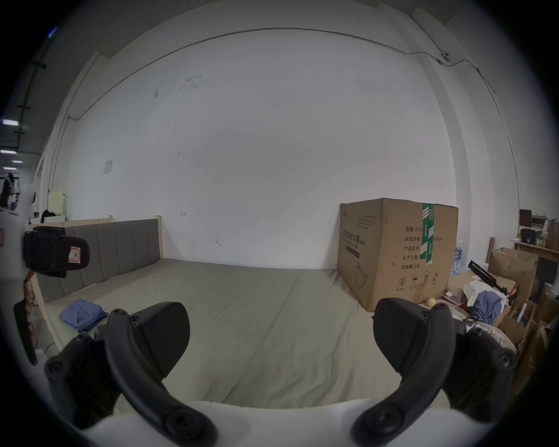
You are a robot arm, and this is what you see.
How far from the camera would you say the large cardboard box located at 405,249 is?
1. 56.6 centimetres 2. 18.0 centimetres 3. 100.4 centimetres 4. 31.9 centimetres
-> 1
